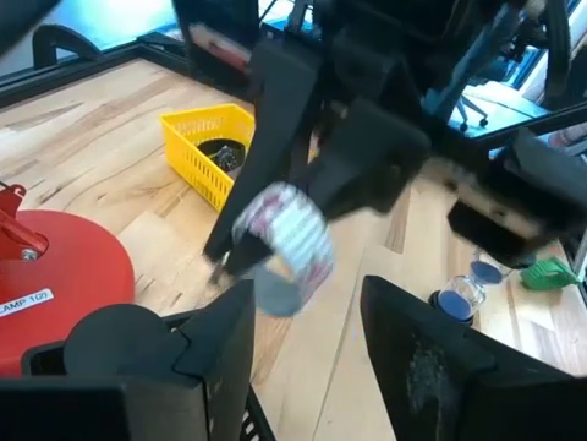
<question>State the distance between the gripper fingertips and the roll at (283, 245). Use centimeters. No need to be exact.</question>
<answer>2 cm</answer>
